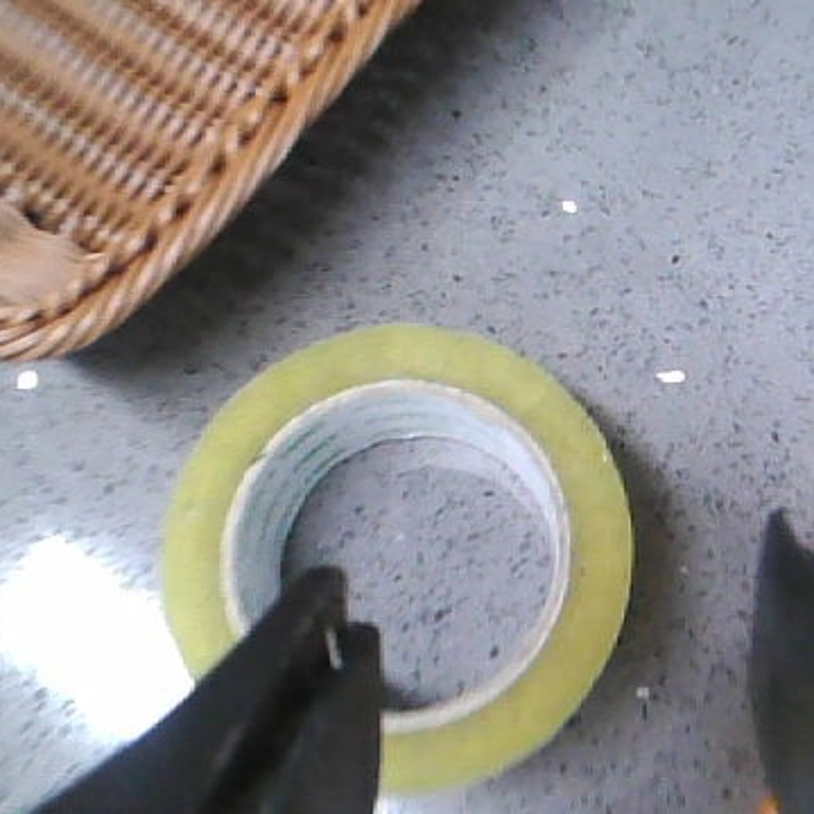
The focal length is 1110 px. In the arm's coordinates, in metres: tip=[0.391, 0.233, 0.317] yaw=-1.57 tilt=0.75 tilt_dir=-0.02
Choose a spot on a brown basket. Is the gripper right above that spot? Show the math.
Brown basket: pixel (89, 21)
Spot straight below the gripper: (556, 723)
Error right in the image: about -0.138 m
Error up in the image: about 0.206 m
Image right, in the arm's axes = (cos(yaw), sin(yaw)) = (cos(-1.57), sin(-1.57)) = (0.001, -1.000)
Image up, in the arm's axes = (-sin(yaw), cos(yaw)) = (1.000, 0.001)
Move = error right * image right + error up * image up = -0.138 * (0.001, -1.000) + 0.206 * (1.000, 0.001) = (0.206, 0.138) m
New position = tip + move = (0.391, 0.233) + (0.206, 0.138) = (0.597, 0.371) m
Length of the move = sqrt(0.206^2 + 0.138^2) = 0.248 m
Lined up (within 0.02 m)? 0.248 >= 0.02, so no
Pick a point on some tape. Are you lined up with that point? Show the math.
Tape: pixel (396, 383)
Spot straight below the gripper: (556, 723)
Error right in the image: about -0.038 m
Error up in the image: about 0.079 m
Image right, in the arm's axes = (cos(yaw), sin(yaw)) = (cos(-1.57), sin(-1.57)) = (0.001, -1.000)
Image up, in the arm's axes = (-sin(yaw), cos(yaw)) = (1.000, 0.001)
Move = error right * image right + error up * image up = -0.038 * (0.001, -1.000) + 0.079 * (1.000, 0.001) = (0.079, 0.038) m
New position = tip + move = (0.391, 0.233) + (0.079, 0.038) = (0.470, 0.271) m
Length of the move = sqrt(0.079^2 + 0.038^2) = 0.088 m
Lined up (within 0.02 m)? 0.088 >= 0.02, so no
